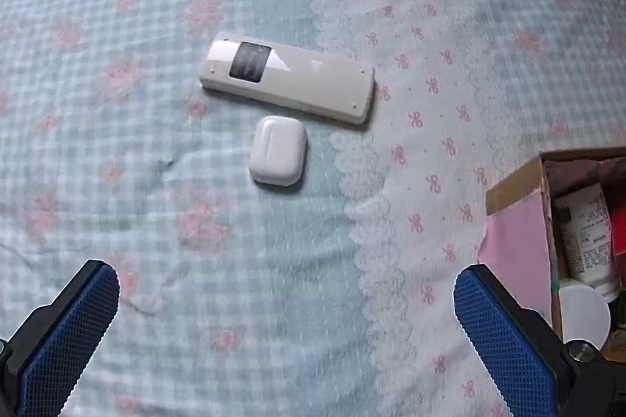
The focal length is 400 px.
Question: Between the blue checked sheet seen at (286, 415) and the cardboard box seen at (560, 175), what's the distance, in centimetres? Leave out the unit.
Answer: 28.4

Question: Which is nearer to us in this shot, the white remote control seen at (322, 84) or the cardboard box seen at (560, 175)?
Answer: cardboard box

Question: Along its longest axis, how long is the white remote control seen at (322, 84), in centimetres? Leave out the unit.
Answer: 15.3

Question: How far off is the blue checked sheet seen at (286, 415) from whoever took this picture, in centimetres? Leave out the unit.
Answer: 26.1

